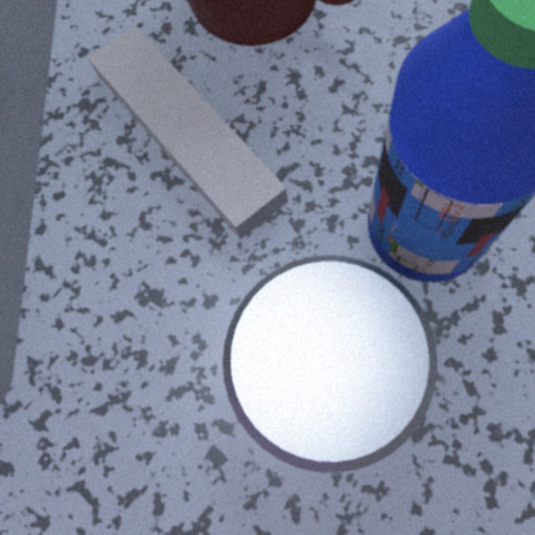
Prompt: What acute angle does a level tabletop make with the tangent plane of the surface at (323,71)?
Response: 0°

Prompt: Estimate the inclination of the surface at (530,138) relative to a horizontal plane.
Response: 63°

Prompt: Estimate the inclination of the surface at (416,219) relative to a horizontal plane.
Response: 90°

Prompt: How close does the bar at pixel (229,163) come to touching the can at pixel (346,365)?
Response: 31 millimetres

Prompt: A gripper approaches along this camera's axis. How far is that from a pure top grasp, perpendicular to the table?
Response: 17°

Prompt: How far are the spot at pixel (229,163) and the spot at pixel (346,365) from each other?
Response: 111 millimetres

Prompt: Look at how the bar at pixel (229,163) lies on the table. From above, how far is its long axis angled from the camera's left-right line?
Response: 51°

